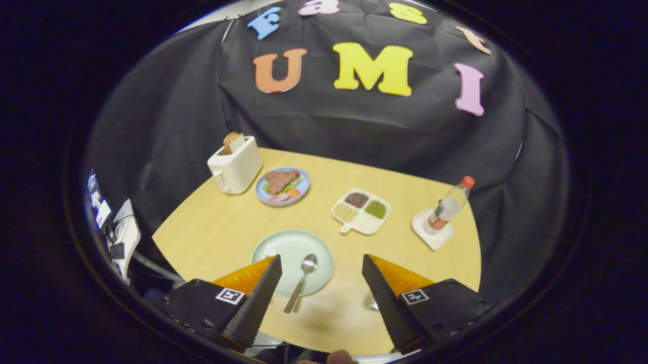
Along the viewing direction, how far away is the point at <337, 109>?
Answer: I'd say 713 millimeters.
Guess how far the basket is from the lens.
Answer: The camera can't see the basket from here.
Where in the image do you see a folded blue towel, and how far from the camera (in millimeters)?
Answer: The camera can't see the folded blue towel from here.
Quick check: how far is the point at <349, 297> from the table located at <212, 232>?
Answer: It's about 435 millimeters.
From the camera, how far is the pale green plate?
Answer: Depth: 371 millimeters.
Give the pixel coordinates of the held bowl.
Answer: I don't see the held bowl anywhere in the frame.
